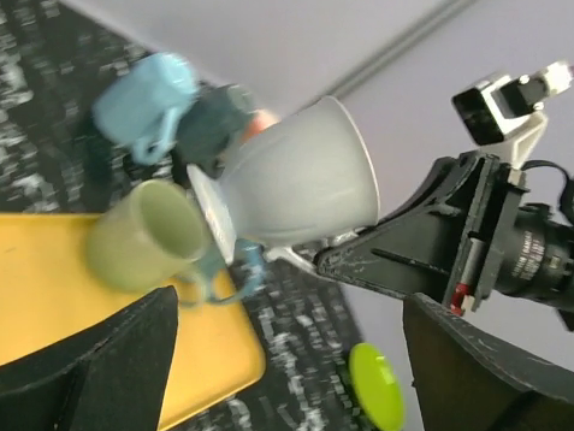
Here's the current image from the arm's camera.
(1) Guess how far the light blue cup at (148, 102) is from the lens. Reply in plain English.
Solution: The camera sees the light blue cup at (148, 102) at a depth of 55.2 cm.
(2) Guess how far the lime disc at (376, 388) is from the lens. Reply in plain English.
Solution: The camera sees the lime disc at (376, 388) at a depth of 76.6 cm.
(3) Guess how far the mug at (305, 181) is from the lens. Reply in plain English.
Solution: The camera sees the mug at (305, 181) at a depth of 25.7 cm.
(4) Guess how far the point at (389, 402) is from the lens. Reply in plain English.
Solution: The camera sees the point at (389, 402) at a depth of 76.8 cm.
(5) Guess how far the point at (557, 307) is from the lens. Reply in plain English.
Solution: The camera sees the point at (557, 307) at a depth of 30.0 cm.
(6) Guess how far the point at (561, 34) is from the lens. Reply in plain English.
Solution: The camera sees the point at (561, 34) at a depth of 79.9 cm.
